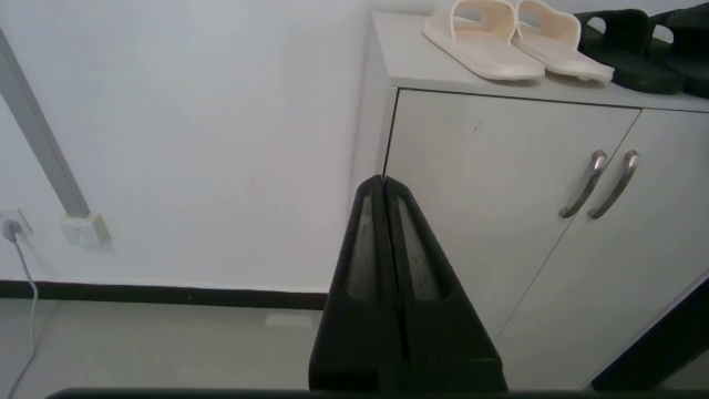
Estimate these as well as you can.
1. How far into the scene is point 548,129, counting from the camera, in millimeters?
395 mm or so.
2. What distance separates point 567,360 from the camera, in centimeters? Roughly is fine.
About 75 cm from the camera.
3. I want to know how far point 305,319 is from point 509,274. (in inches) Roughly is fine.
Roughly 26 in in a straight line.
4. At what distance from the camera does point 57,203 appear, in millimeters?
Roughly 796 mm.
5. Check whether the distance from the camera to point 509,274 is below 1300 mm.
Yes.
